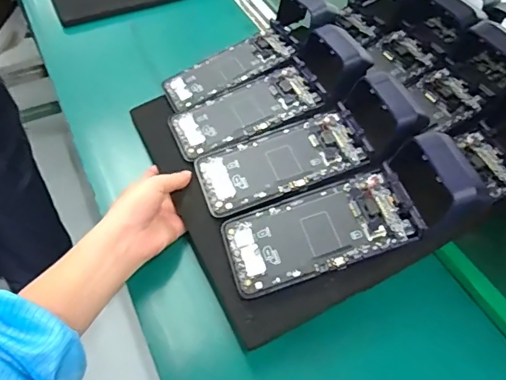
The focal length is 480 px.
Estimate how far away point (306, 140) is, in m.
0.45
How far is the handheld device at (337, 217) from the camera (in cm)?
42.0
